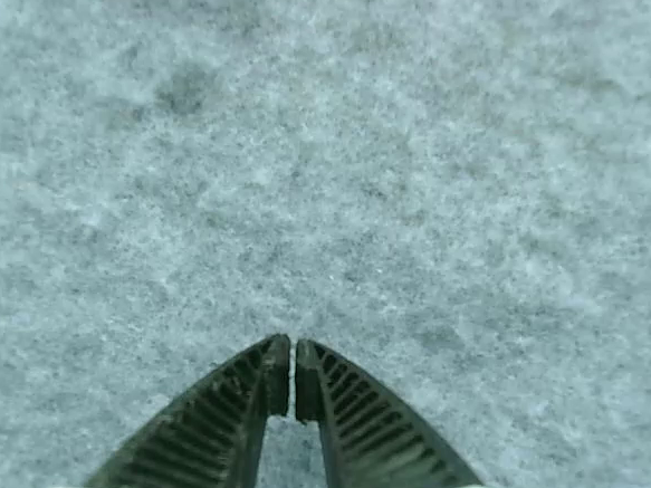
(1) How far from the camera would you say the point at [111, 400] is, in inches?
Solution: 5.4 in
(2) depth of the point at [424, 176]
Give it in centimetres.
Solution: 14.2 cm
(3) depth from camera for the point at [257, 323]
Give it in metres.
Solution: 0.138 m
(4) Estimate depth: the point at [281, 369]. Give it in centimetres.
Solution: 11.1 cm
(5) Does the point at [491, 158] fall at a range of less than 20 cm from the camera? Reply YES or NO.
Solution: YES
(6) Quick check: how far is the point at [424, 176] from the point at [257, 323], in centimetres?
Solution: 6.2 cm
